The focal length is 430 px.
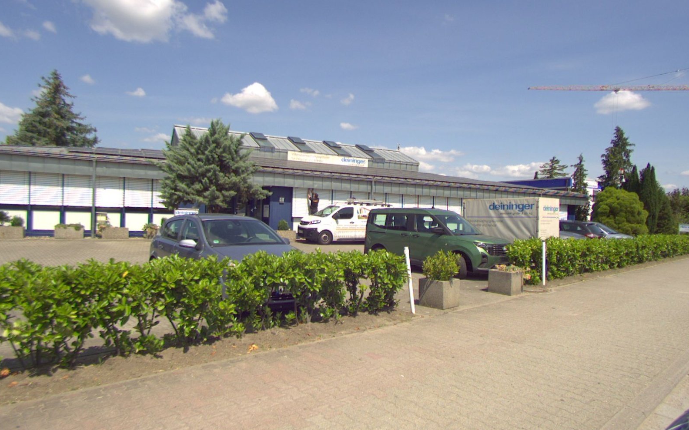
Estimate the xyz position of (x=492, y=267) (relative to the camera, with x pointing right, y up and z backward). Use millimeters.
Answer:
(3541, -1210, -10490)

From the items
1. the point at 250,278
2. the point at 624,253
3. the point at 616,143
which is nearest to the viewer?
the point at 250,278

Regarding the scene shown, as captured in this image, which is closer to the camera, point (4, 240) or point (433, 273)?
point (433, 273)

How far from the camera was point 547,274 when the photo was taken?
1039 centimetres

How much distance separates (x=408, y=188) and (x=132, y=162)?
1439 cm

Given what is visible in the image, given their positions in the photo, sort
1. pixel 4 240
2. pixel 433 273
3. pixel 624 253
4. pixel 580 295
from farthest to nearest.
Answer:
pixel 4 240
pixel 624 253
pixel 580 295
pixel 433 273

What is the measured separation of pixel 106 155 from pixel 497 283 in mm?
16415

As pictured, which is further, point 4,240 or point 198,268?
point 4,240

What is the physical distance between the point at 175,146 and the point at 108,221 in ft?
17.5

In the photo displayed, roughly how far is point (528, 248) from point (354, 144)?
88.5ft

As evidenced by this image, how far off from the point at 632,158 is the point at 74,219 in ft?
120

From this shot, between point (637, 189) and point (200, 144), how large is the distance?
1208 inches

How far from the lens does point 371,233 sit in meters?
13.0

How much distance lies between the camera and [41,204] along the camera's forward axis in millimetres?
17039

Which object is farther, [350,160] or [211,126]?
[350,160]

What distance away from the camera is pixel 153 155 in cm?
1924

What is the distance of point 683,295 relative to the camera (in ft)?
29.2

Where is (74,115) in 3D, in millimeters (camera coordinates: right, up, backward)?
(-23799, 8403, -37120)

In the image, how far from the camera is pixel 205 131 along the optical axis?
1499 cm

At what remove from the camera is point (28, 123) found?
35.6 metres

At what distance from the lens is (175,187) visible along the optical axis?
49.2ft

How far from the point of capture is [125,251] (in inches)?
538

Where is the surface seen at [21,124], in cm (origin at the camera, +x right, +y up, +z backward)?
(-2724, 738, -3534)
